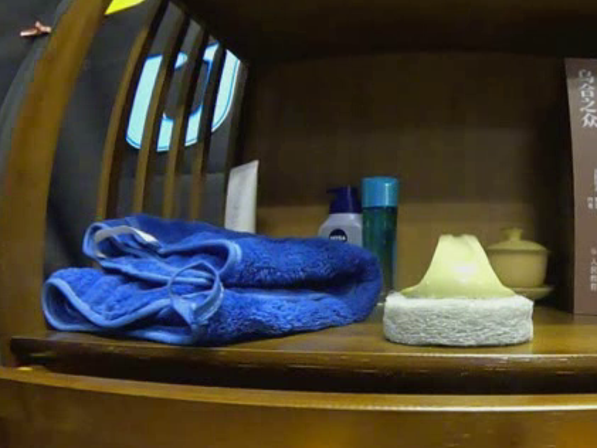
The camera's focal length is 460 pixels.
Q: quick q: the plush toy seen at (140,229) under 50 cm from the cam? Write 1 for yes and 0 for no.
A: There isn't a plush toy in this view.
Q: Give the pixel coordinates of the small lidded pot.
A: (518,262)
